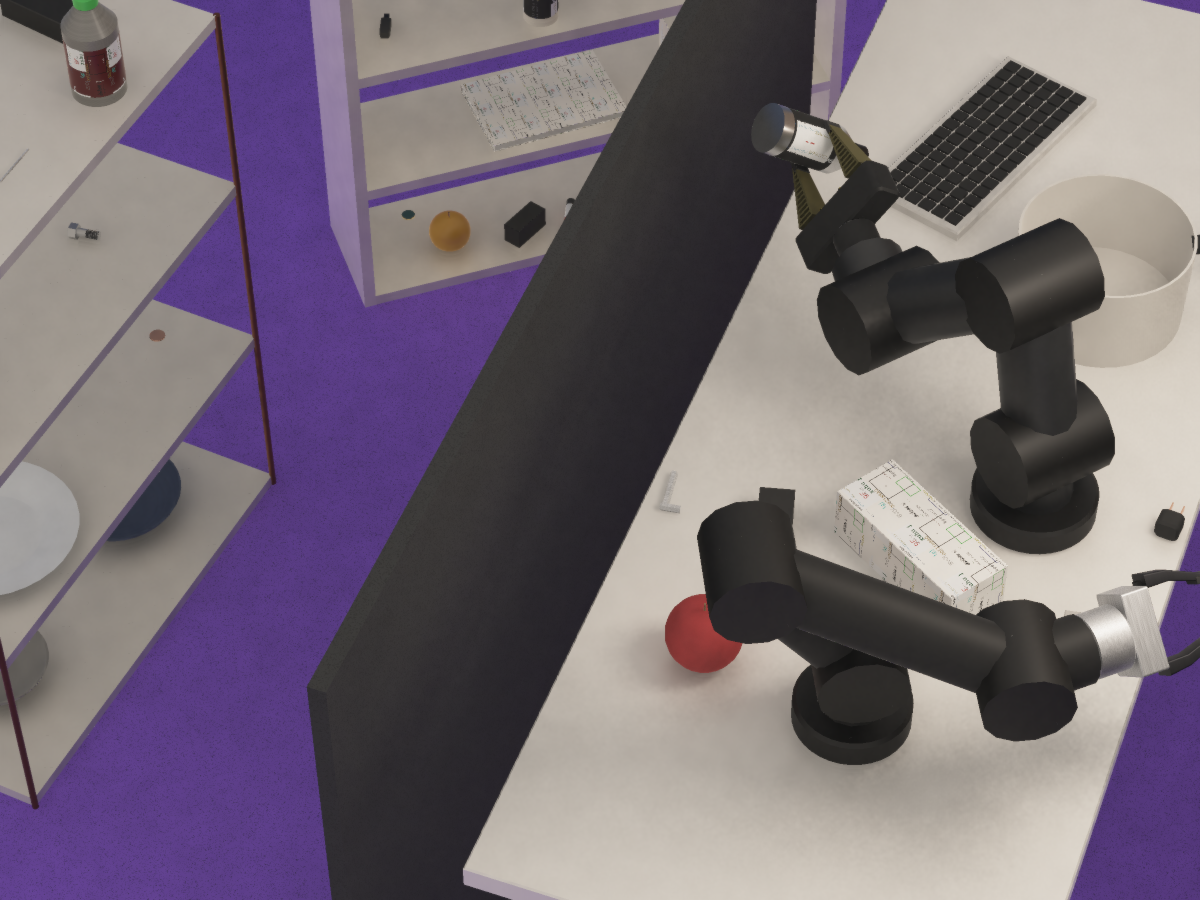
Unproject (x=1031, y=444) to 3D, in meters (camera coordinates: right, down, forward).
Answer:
(0.450, -0.006, 3.350)

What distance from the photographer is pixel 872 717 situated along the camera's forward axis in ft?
10.552

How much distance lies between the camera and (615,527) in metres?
3.965

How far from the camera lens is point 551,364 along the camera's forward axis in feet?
11.418

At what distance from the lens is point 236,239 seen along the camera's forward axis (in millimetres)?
4988

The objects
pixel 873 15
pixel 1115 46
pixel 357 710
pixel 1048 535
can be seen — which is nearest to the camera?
pixel 357 710

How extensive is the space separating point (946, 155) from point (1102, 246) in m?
0.227

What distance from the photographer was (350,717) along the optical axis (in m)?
3.120

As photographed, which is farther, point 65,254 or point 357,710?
point 65,254

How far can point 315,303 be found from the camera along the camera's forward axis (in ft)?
16.056

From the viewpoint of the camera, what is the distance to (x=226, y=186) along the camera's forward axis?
13.804 feet

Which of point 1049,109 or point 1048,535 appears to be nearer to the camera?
point 1048,535

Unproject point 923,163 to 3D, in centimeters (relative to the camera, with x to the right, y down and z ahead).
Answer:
(38.6, -34.2, 383.2)

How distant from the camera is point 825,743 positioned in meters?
3.242

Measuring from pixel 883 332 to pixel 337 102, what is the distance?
1.489 m

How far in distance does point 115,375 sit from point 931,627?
1637mm

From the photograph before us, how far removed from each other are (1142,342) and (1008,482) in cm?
32.3
